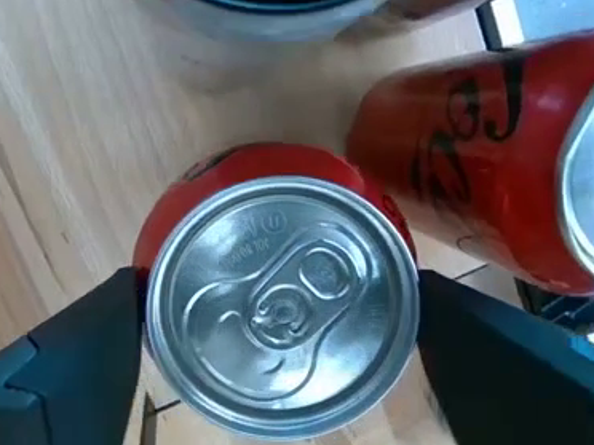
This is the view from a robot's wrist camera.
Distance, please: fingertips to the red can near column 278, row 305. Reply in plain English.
From the fingertips, the distance to the red can near column 278, row 305 comes to 1.0cm.

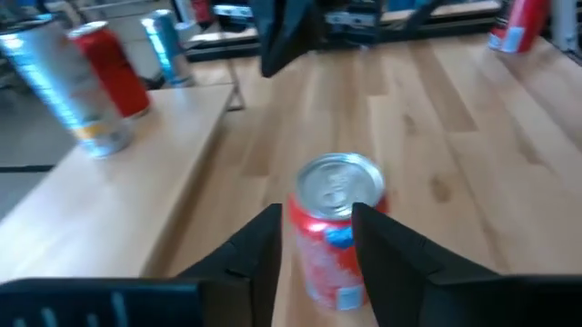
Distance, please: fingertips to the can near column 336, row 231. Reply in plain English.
From the fingertips, the distance to the can near column 336, row 231 comes to 5.9cm.

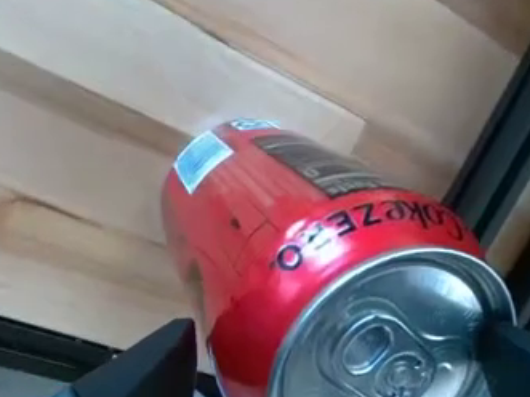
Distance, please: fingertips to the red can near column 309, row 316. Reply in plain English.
From the fingertips, the distance to the red can near column 309, row 316 comes to 2.1cm.

